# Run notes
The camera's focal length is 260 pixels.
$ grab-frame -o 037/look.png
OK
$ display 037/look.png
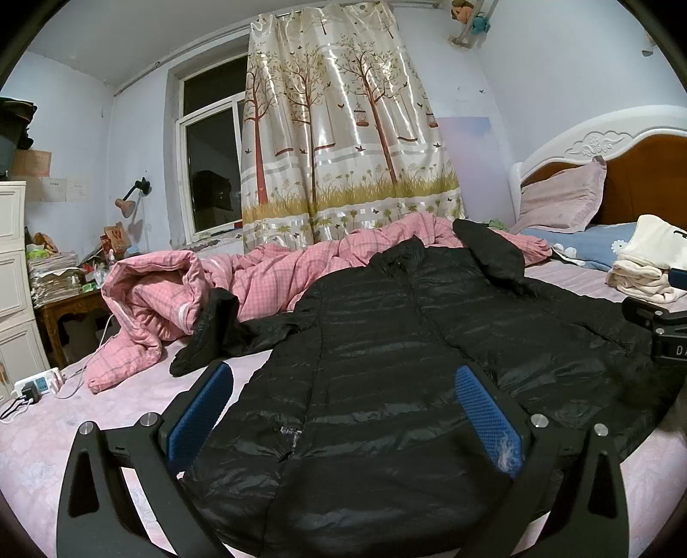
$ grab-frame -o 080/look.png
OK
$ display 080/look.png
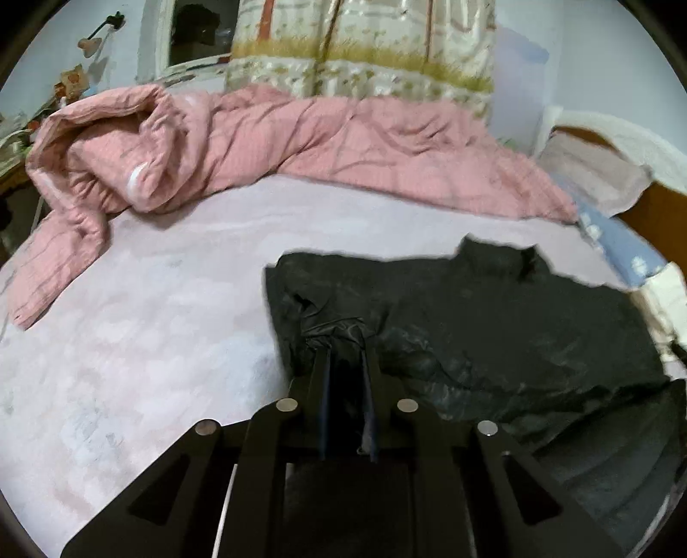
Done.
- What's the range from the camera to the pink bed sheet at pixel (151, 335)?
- 19.6 centimetres
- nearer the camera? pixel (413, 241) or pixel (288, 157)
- pixel (413, 241)
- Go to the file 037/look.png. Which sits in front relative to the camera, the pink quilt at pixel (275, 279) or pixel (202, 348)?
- pixel (202, 348)
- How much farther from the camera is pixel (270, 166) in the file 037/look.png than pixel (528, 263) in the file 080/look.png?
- 93.4 centimetres
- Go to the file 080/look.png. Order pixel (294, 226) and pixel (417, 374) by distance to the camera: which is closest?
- pixel (417, 374)
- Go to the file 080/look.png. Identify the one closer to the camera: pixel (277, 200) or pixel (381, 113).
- pixel (277, 200)
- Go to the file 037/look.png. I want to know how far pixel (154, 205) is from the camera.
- 141.4 centimetres
